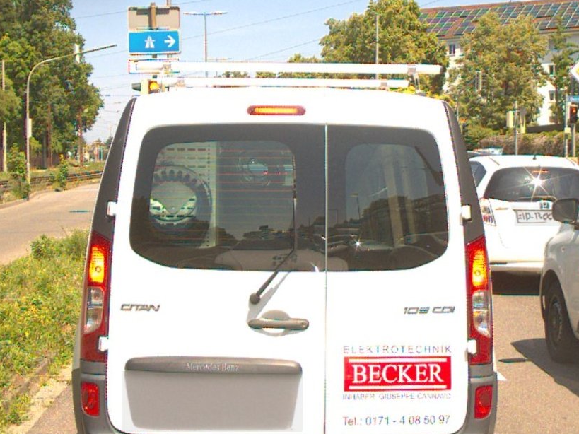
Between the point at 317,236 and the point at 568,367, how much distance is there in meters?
4.65

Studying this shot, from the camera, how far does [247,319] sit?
4.40 m

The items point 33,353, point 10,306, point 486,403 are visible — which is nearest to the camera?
point 486,403

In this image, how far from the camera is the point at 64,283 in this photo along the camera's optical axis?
1139 centimetres

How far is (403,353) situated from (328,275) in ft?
1.37

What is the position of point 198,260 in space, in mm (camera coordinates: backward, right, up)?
(-4433, -354, -159)

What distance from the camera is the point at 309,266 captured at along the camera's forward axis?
14.6 feet

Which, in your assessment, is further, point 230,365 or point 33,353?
point 33,353

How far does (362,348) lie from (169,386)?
744mm

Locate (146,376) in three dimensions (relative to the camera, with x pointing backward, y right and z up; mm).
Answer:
(-4462, -556, -589)

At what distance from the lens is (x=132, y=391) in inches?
171

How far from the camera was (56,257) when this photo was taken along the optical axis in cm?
1434

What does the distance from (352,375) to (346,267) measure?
41 cm

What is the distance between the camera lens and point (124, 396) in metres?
4.40

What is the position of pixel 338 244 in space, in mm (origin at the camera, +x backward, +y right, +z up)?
(-4453, 190, -100)

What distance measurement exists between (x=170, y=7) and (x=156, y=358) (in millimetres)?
24590

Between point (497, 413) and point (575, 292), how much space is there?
14.4 feet

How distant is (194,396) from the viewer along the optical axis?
433cm

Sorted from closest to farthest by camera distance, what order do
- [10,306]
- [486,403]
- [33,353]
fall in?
[486,403], [33,353], [10,306]

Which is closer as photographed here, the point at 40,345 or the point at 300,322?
the point at 300,322

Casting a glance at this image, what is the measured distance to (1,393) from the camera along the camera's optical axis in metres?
6.57

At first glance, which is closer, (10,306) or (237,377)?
(237,377)

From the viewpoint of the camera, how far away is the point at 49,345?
812cm
